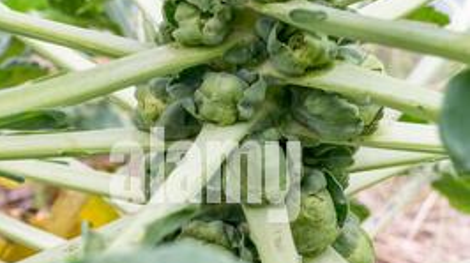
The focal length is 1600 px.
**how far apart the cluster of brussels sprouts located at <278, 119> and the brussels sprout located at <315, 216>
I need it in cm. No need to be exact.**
5 cm

